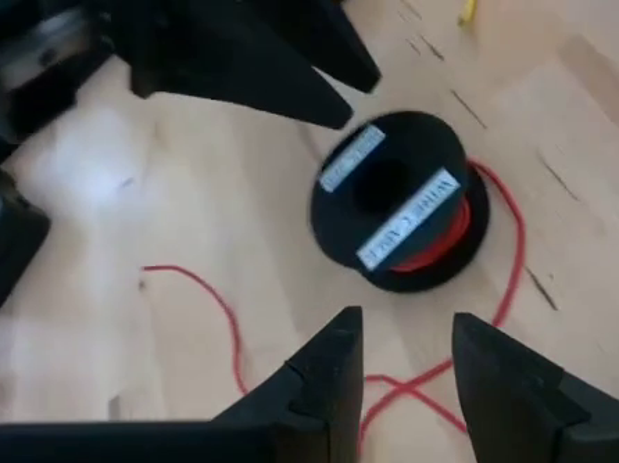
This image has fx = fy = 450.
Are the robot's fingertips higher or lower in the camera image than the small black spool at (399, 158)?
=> lower
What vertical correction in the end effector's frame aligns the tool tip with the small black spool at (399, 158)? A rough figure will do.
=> up 3 cm
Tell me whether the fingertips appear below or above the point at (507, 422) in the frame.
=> above
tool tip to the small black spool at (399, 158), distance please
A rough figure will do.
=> 8 cm
